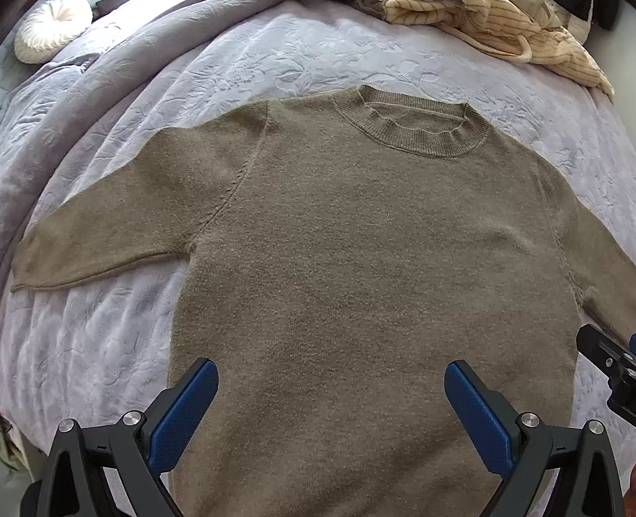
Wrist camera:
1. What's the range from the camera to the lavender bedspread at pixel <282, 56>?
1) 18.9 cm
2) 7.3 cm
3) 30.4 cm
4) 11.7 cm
3)
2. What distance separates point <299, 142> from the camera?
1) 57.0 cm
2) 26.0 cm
2)
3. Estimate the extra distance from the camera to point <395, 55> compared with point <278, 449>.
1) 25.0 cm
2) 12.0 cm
2)
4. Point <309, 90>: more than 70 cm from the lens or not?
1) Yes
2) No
2)
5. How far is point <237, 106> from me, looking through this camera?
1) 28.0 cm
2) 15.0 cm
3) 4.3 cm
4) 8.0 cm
1)
